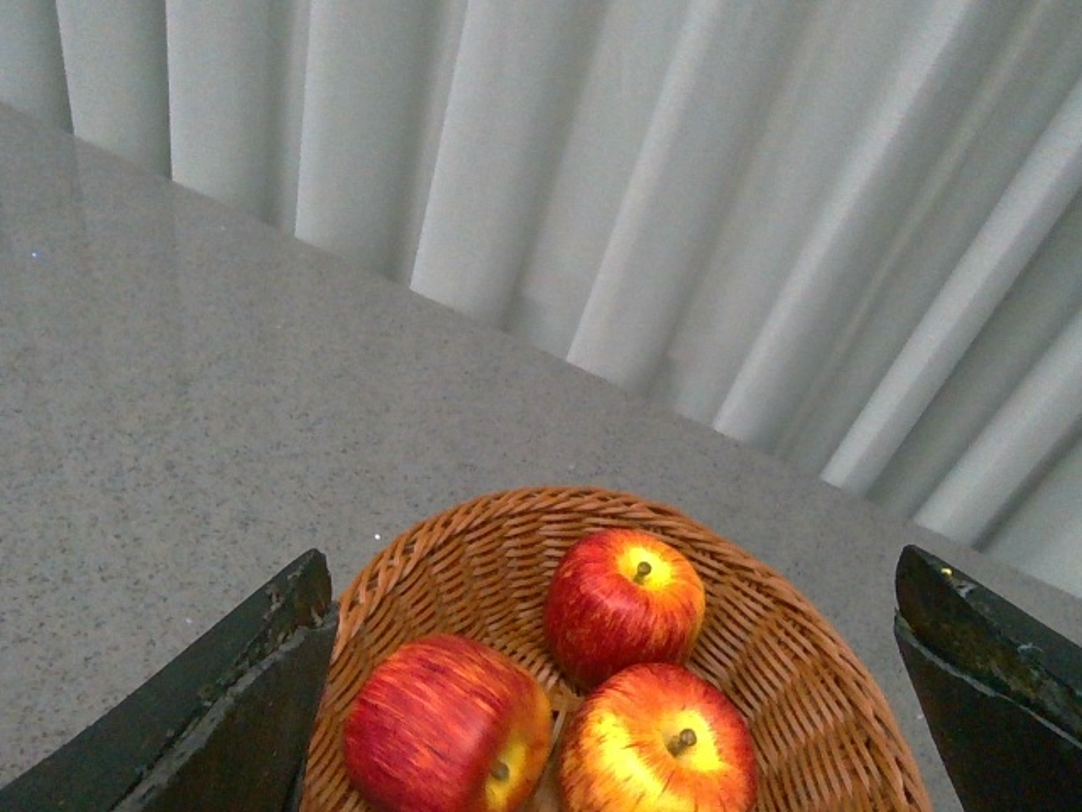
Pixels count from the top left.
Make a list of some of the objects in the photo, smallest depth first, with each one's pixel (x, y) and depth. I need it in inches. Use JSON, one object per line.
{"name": "red apple", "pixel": [447, 723], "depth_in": 9.0}
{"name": "red apple", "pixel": [651, 736], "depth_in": 9.5}
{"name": "red apple", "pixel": [619, 598], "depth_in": 11.3}
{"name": "brown wicker basket", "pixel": [825, 735], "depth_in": 11.6}
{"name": "white curtain", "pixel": [841, 241], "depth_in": 19.0}

